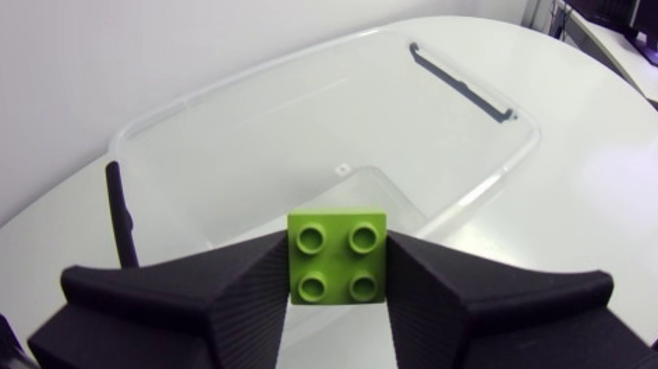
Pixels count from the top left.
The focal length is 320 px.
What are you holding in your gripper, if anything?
I am holding a green toy brick with four round studs.
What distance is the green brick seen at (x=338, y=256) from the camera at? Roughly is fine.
The range from the camera to the green brick seen at (x=338, y=256) is 10 centimeters.
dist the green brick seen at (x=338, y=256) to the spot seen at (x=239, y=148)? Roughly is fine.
The spot seen at (x=239, y=148) lies at a distance from the green brick seen at (x=338, y=256) of about 20 centimeters.
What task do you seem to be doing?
Moving a green brick, perhaps to a plastic container
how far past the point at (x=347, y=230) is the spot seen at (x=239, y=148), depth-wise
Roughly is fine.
Compared with the point at (x=347, y=230), the spot seen at (x=239, y=148) is farther from the lens by 17 centimeters.
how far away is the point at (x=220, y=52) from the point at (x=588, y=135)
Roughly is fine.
Measured in 3D, the distance from the point at (x=588, y=135) to the point at (x=220, y=52) is 68 centimeters.
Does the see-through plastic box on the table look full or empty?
The see-through plastic box looks empty.
